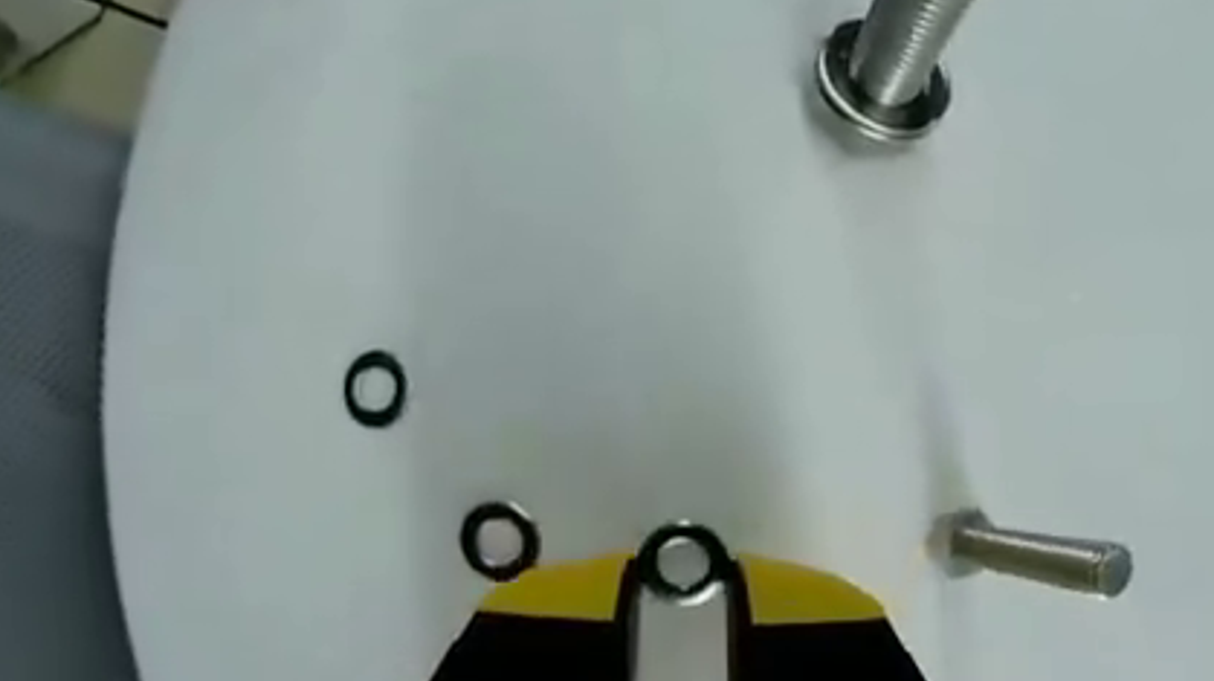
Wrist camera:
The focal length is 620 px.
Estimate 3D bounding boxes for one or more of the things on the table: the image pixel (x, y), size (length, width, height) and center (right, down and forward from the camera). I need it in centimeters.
1. silver metal bolt: [969, 543]; [1.3, 1.1, 6.1]; [7.7, 4.3, 9.4] cm

